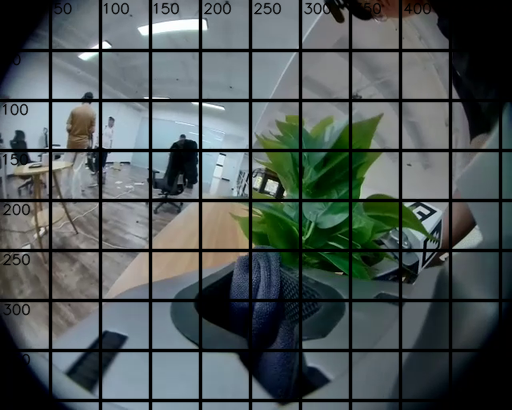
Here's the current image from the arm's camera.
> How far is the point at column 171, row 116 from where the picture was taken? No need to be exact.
3.6 m.
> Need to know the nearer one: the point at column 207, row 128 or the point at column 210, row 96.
The point at column 210, row 96.
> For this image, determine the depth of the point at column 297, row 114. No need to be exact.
3.5 m.
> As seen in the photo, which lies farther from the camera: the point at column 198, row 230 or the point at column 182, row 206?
The point at column 182, row 206.
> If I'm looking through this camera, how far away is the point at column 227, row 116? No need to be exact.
4.1 m.
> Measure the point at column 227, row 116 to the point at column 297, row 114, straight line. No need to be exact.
2.6 m.
